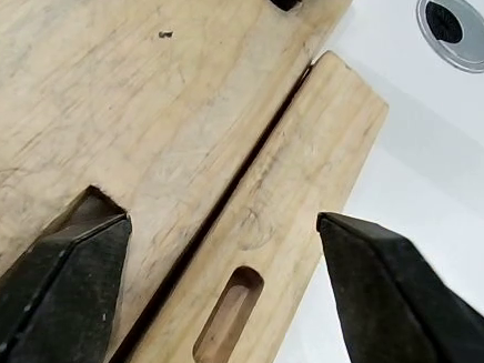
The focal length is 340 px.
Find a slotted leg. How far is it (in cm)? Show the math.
Position in the image: (259, 282)
Opposite edges: (200, 246), (296, 306)
Size in the image = √((296 - 200)² + (306 - 246)²) = 113 px
True size ≈ 3.6 cm
Distance = focal length × true size / size in the image = 340 × 3.6 / 113 = 10.8 cm
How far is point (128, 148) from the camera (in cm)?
10.3
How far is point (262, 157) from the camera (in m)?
0.119
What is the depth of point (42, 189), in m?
0.092
